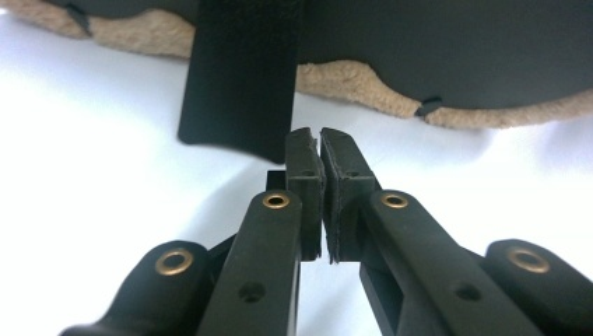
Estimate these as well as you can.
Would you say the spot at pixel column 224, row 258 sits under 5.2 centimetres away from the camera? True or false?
false
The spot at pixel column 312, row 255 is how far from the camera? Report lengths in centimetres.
around 9.0 centimetres
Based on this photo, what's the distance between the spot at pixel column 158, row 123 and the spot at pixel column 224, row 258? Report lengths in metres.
around 0.116 metres
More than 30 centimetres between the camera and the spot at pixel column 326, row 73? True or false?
false
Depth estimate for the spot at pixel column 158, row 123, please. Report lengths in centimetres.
around 16.2 centimetres
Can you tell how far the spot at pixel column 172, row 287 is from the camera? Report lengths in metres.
around 0.055 metres
